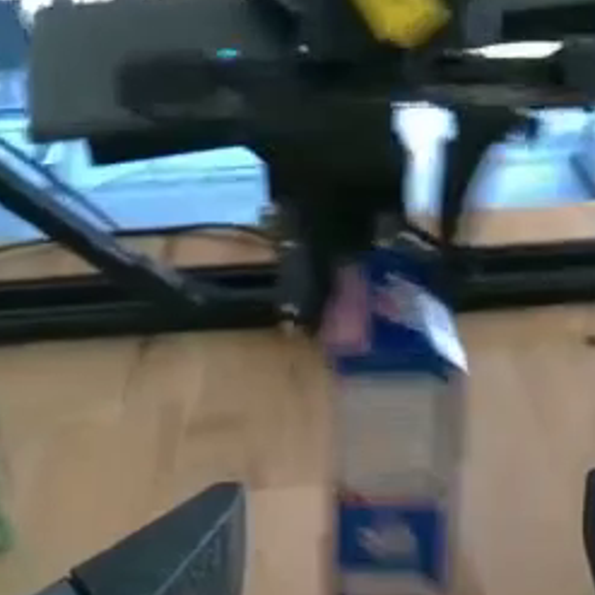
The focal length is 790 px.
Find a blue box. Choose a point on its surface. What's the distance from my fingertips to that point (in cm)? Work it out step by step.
Where the fingertips would meet: at (422, 503), depth ≈ 10.9 cm
Blue box: at (389, 333), depth ≈ 25.8 cm
Ahead = object depth - fingertip depth = 25.8 - 10.9 = 14.9 cm
Right of the fingertips ≈ 0.3 cm
Down from the fingertips ≈ -3.0 cm
Distance = sqrt(ahead^2 + right^2 + down^2) = sqrt(14.9^2 + 0.3^2 + (-3.0)^2) = 15.2 cm
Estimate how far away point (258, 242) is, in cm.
72.5
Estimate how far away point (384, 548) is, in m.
0.289
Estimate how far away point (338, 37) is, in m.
0.265
